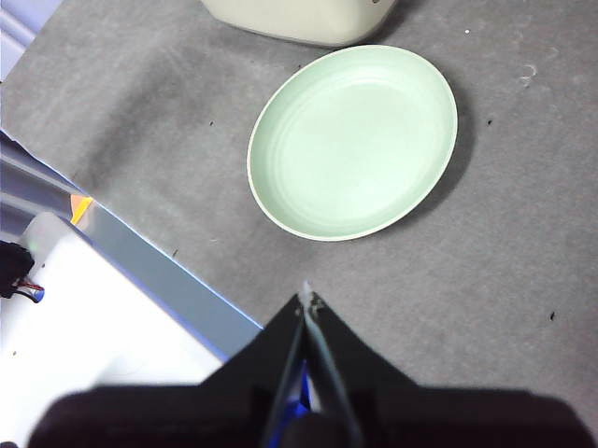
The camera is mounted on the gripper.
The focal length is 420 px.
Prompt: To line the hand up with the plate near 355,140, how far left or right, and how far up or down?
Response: 4.7 cm to the right, 0.1 cm up

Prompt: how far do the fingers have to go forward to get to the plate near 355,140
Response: 28.4 cm

